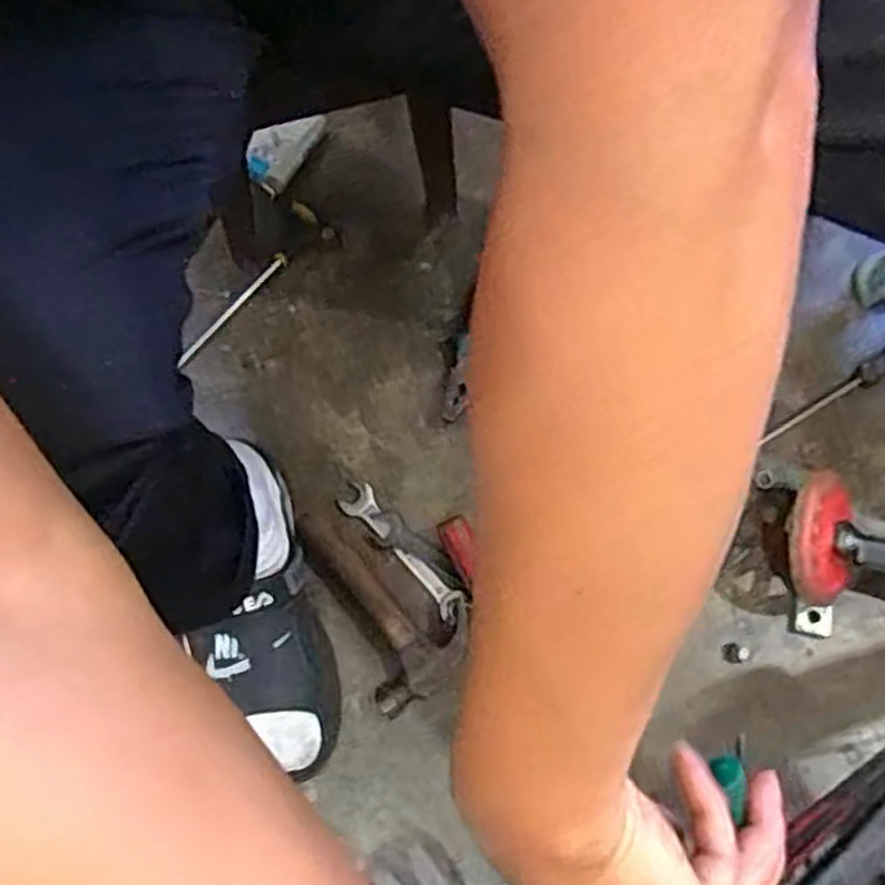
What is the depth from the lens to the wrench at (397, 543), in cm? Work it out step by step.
Edge pixels: (351, 485), (464, 606)
True size across the view ≈ 14.0 cm
Apparent size = √((464 − 351)² + (606 − 485)²) = 166 px
Focal length ≈ 870 px
Depth = focal length × true size / apparent size = 870 × 14.0 / 166 = 73.4 cm
